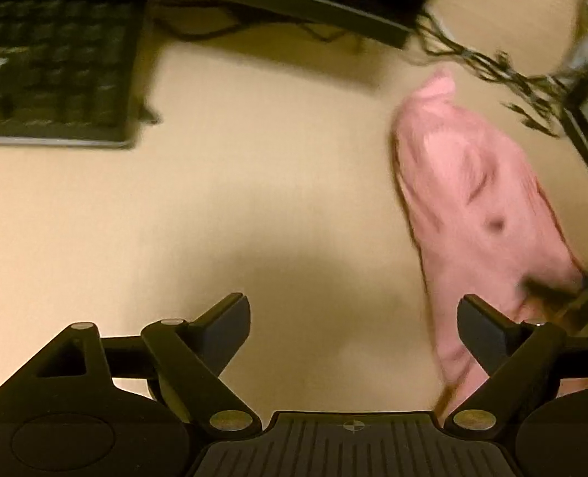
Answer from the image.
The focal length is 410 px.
### How far from the camera would you say the wooden desk at (241, 212) is? Give it in meters. No need to be exact. Number only. Don't guess: give "NOT_FOUND" if it isn't shown.
0.27

### Please verify whether the lens is less than 0.2 m from the pink garment at (467, 195). Yes or no? Don't guess: give "NOT_FOUND" if it isn't shown.
no

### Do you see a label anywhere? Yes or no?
no

### Find the distance between the keyboard and the camera. Give it in meters. No need to be exact. Number only. Don't guess: give "NOT_FOUND" if it isn't shown.
0.22

